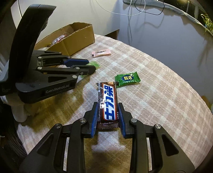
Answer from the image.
Could you estimate how far the pink packet at <101, 53> is from the camera?
=> approx. 197 mm
Give me the depth of the spot at pixel <48, 51>.
=> approx. 129 mm
What's the range from the camera to the spot at pixel <162, 94>?
=> approx. 130 mm
